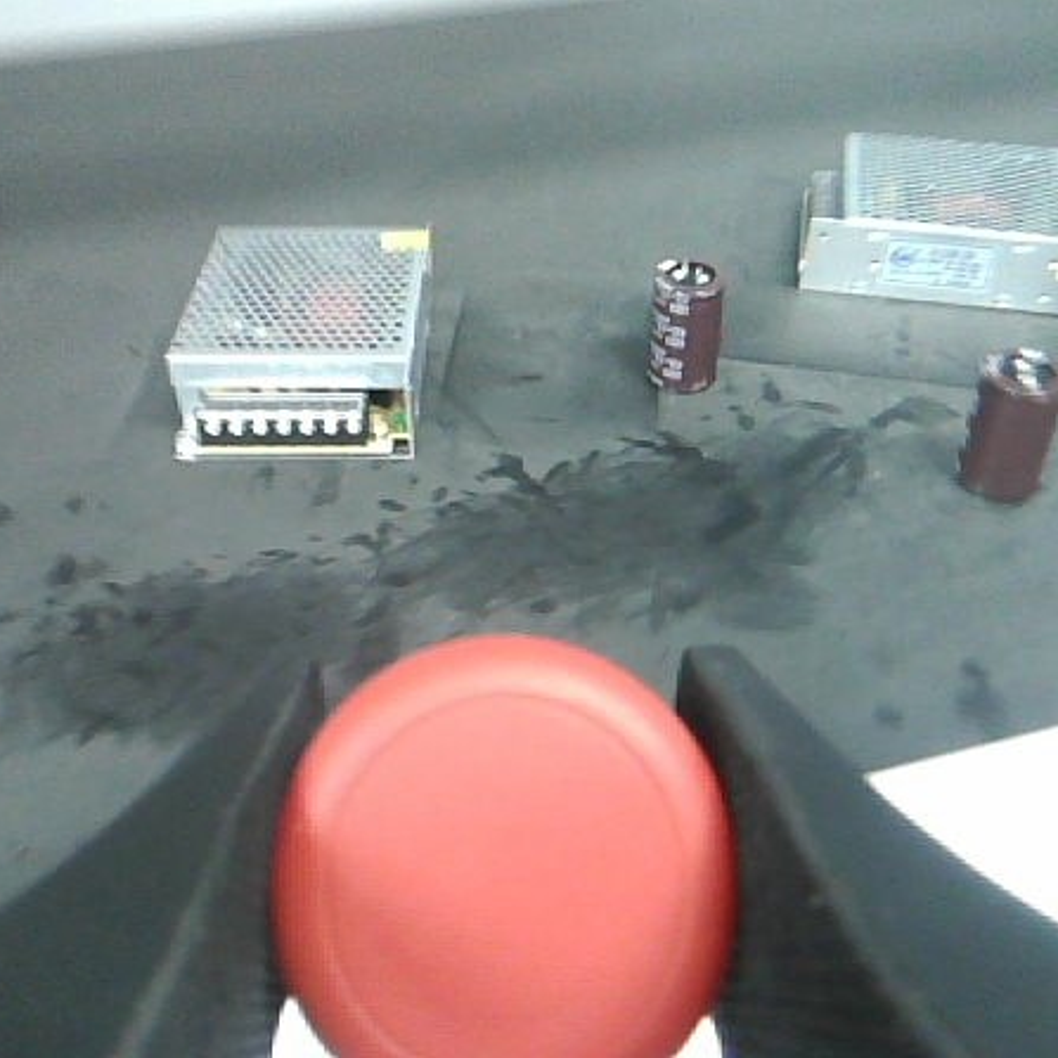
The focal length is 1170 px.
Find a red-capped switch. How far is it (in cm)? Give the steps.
Location: (502, 848)
Endpoints: (275, 846), (732, 846)
Apparent size = 732 - 275 = 457 px
True size ≈ 3.5 cm
Depth = focal length · true size / apparent size = 1170 · 3.5 / 457 = 9.0 cm
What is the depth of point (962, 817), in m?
0.313
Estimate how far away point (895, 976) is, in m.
0.064
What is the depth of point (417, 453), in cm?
47.7
